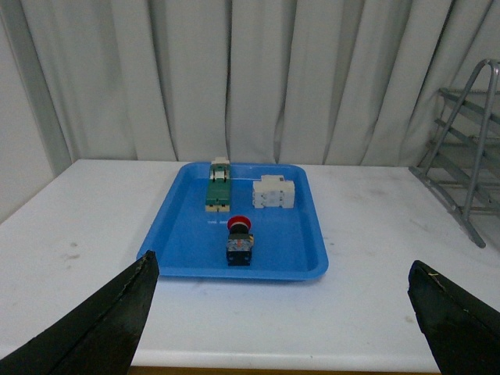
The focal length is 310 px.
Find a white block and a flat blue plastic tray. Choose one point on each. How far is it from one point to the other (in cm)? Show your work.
White block: at (273, 192), depth ≈ 58.5 cm
Flat blue plastic tray: at (233, 274), depth ≈ 41.2 cm
Difference across the image ≈ 12.6 cm
Depth difference = 58.5 − 41.2 = 17.3 cm
Distance = √(difference across the image² + depth difference²) = √(12.6² + 17.3²) = 21.4 cm
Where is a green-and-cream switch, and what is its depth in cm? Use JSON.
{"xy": [219, 195], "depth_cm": 57.2}
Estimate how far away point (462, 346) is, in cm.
7.8
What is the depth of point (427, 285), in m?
0.090
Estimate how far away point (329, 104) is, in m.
0.649
